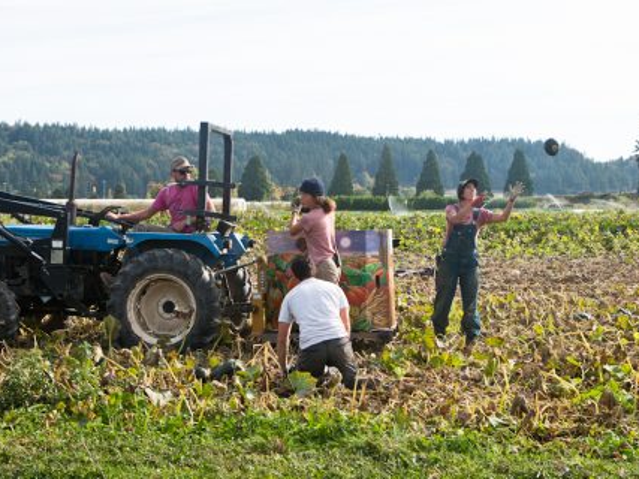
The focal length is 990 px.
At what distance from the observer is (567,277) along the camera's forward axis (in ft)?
55.5

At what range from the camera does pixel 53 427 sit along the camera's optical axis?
21.5 ft

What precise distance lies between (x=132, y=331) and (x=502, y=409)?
3634mm

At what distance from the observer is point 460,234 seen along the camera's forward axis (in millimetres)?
9718

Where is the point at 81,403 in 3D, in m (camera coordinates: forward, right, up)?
(6.79, -1.62, -1.11)

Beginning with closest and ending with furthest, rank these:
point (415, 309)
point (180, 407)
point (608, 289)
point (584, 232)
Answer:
point (180, 407) < point (415, 309) < point (608, 289) < point (584, 232)

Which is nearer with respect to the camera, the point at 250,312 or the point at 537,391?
the point at 537,391

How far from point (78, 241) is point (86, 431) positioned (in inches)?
141

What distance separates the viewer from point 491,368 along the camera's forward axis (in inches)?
312

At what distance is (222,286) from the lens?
9.40 metres

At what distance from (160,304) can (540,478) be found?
459 centimetres

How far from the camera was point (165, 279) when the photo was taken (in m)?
9.06

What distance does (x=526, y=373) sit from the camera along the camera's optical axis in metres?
8.07

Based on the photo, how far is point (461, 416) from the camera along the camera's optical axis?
6.69m

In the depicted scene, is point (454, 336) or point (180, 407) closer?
point (180, 407)

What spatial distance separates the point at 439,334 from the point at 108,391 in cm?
386

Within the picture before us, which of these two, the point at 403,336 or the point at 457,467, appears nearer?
the point at 457,467

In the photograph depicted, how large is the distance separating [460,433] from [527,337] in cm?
388

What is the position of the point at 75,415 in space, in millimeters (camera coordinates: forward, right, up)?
(6751, -1648, -1189)

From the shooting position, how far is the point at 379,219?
34.7 metres

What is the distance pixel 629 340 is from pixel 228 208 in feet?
13.7

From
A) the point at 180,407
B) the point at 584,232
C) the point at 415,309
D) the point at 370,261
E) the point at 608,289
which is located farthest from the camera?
the point at 584,232

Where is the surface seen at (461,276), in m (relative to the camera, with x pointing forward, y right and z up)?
(9.76, 1.40, -0.36)
